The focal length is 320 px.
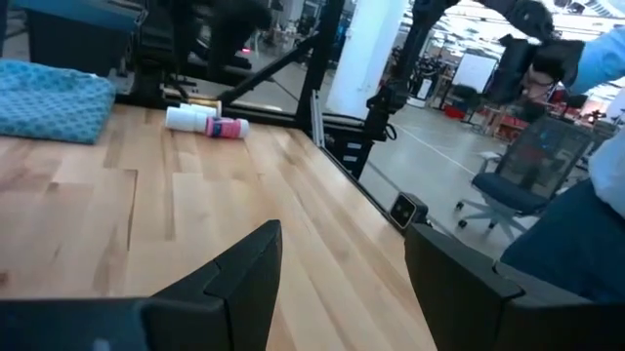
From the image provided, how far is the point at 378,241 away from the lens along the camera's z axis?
451 millimetres

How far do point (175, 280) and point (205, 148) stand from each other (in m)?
0.313

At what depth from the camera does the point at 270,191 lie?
0.488m

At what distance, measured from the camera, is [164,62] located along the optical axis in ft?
2.075

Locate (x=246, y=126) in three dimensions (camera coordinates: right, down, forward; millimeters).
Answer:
(-139, -105, 641)

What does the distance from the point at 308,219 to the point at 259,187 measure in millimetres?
96

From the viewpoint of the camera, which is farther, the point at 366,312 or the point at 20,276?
the point at 366,312

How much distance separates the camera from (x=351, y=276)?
363 mm

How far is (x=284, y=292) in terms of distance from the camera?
0.312 m

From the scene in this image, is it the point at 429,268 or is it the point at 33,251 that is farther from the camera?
the point at 33,251

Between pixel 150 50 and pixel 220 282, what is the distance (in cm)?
67.2

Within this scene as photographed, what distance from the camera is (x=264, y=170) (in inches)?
21.62

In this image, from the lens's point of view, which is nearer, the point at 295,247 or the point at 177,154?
the point at 295,247

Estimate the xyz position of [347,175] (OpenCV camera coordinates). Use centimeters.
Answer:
(6.4, -0.7, 63.8)

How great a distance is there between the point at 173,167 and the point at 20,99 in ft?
0.808

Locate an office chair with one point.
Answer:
(523, 175)

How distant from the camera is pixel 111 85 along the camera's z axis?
552mm

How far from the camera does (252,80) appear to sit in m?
0.744
